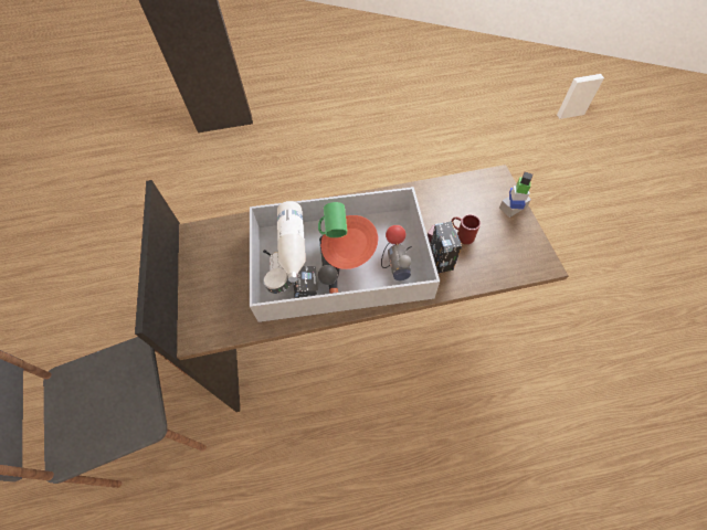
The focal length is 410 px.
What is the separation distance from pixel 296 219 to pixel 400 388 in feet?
3.45

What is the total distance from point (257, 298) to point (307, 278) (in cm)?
18.0

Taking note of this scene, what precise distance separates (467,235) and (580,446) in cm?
116.4

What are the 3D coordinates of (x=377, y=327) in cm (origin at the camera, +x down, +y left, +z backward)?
(33.0, -12.5, -215.8)

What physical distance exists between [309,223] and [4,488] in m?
1.81

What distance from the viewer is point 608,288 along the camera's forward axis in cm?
223.4

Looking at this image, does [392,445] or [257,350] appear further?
[257,350]

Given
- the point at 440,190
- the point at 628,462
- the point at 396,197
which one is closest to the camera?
the point at 396,197

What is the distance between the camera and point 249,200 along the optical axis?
264.3cm

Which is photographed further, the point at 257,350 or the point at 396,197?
the point at 257,350

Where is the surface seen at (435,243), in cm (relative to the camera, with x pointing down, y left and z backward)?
(-7.4, -28.1, -139.7)

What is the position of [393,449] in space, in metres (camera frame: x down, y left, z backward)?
(0.837, -0.182, -1.847)

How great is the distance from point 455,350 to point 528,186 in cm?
95.9

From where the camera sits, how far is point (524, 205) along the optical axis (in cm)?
150.7

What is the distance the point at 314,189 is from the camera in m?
2.67

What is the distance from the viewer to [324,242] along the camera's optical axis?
56.71 inches

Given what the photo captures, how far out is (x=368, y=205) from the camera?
1.54m

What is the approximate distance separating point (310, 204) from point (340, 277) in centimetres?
29.2

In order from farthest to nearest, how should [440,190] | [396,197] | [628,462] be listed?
[628,462], [440,190], [396,197]

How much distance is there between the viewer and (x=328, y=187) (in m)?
2.68

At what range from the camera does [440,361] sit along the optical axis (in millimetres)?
2052

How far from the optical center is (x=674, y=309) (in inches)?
84.95
